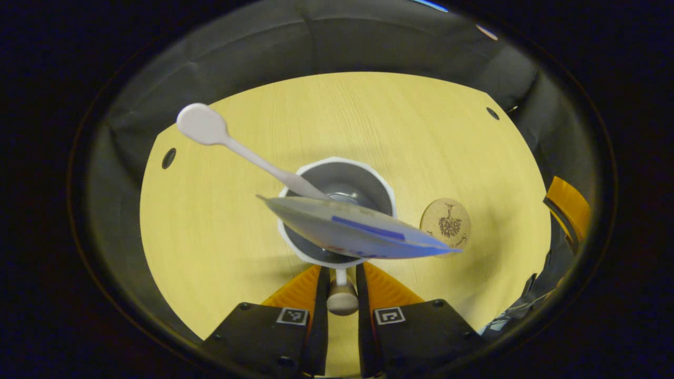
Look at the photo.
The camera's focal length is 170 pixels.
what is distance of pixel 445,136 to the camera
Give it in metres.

Around 0.211 metres.

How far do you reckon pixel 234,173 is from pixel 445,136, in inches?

Around 12.4 inches.

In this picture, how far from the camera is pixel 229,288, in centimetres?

Around 15.6 centimetres.

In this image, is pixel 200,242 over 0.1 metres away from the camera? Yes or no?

Yes.

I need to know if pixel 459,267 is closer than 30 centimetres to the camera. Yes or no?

Yes.

